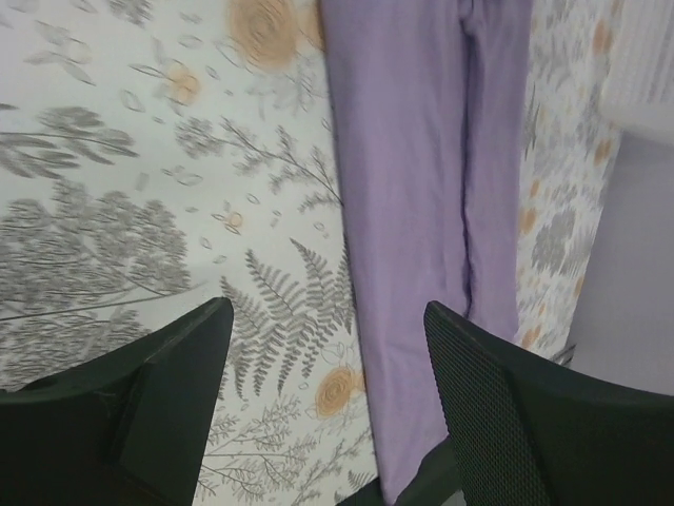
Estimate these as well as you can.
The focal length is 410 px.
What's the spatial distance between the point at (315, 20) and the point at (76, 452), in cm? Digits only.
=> 21.6
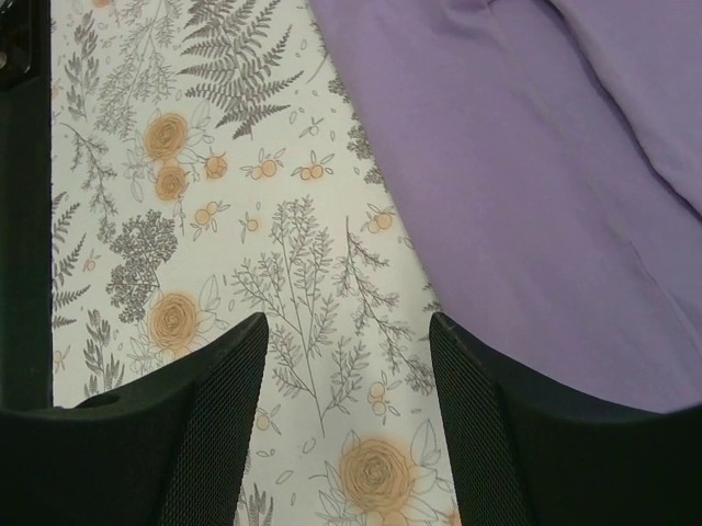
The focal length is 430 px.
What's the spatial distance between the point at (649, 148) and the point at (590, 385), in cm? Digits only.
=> 13.7
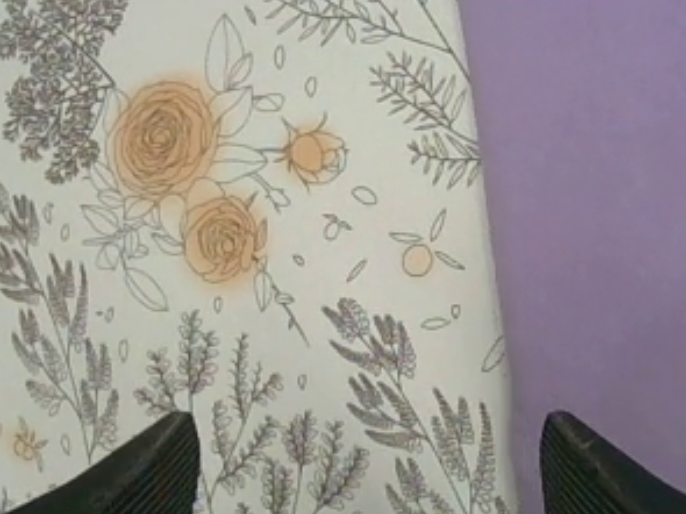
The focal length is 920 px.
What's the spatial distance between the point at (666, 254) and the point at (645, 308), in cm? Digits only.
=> 1.5
